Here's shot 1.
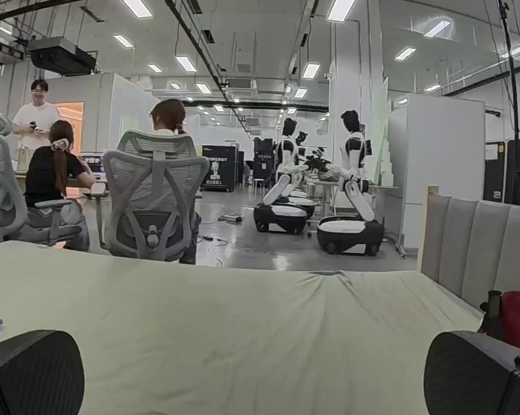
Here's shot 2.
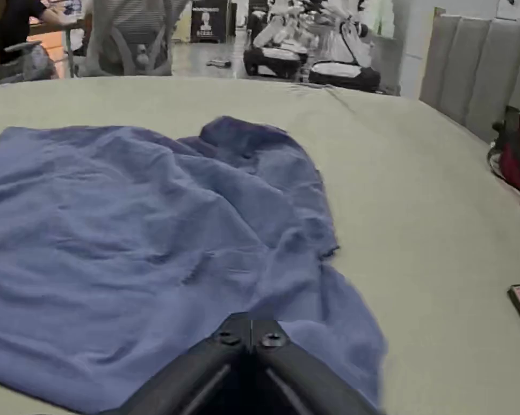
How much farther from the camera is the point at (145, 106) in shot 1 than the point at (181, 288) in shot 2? 7.34 m
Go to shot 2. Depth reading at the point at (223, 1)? 6.13 m
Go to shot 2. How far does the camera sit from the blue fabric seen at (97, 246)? 0.27 m
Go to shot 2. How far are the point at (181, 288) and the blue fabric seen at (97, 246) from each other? 0.10 m
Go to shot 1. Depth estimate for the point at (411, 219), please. 3.07 m
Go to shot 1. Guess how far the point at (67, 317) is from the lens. 0.69 m
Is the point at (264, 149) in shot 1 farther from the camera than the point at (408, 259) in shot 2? yes
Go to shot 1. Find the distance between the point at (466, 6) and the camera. 5.05 m
